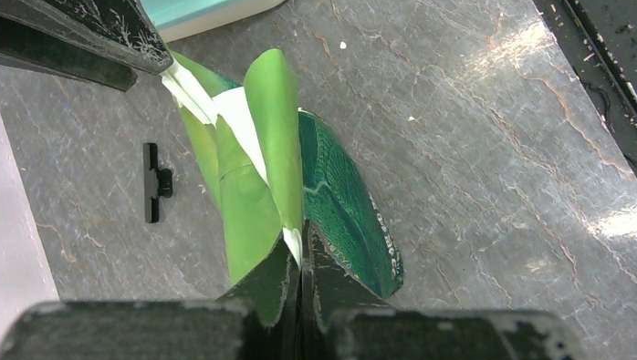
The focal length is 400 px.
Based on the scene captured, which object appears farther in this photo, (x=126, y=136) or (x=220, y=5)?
(x=126, y=136)

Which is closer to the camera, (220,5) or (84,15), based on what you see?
(84,15)

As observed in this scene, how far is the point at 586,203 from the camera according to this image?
30.7cm

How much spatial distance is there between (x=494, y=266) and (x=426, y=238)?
59mm

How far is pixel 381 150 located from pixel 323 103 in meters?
0.076

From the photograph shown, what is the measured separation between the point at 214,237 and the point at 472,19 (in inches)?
13.51

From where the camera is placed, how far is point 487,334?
0.109 feet

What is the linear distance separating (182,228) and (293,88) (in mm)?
374

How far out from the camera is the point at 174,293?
0.484m

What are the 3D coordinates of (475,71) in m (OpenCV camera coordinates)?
(0.132, -0.091, 0.335)

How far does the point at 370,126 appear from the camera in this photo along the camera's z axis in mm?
374

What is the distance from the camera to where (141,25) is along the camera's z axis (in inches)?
7.17

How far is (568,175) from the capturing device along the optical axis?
31.1 cm

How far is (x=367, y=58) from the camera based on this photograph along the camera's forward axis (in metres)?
0.373

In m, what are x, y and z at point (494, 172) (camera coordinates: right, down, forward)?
(0.146, -0.006, 0.332)

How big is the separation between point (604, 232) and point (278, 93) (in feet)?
0.957

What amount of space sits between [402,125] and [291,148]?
0.243 m

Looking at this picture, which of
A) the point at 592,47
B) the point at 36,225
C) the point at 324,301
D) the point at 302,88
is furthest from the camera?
the point at 36,225

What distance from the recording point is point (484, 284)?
0.338m

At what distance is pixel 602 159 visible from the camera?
11.87 inches

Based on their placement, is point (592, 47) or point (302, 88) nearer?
point (592, 47)

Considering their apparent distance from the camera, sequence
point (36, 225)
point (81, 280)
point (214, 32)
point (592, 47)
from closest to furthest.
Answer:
point (592, 47) → point (214, 32) → point (81, 280) → point (36, 225)

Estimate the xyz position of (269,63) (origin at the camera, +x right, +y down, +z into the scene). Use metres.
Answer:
(-0.018, -0.043, 0.144)
